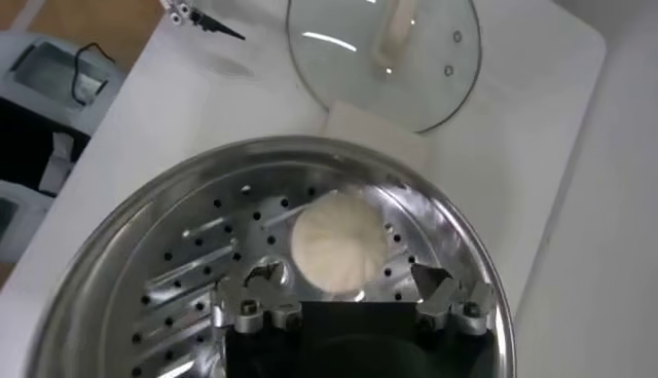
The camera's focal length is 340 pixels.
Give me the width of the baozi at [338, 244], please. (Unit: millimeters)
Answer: That'd be about 74mm.
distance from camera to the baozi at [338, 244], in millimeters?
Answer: Maybe 245mm.
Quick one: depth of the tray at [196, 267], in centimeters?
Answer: The camera is 26.4cm from the tray at [196, 267].
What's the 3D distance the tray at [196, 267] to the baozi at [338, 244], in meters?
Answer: Looks like 0.115m.
